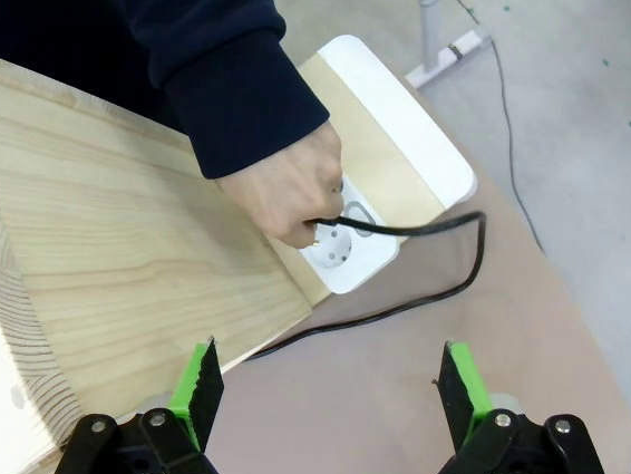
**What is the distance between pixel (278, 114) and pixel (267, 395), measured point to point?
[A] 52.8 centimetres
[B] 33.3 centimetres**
B

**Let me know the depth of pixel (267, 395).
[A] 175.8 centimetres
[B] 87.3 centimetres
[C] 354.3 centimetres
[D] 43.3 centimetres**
D

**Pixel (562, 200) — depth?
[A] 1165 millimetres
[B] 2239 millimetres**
A

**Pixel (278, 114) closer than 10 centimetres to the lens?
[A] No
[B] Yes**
A

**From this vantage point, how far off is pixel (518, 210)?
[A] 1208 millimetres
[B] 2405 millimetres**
A

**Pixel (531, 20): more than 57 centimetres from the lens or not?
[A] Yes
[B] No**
A

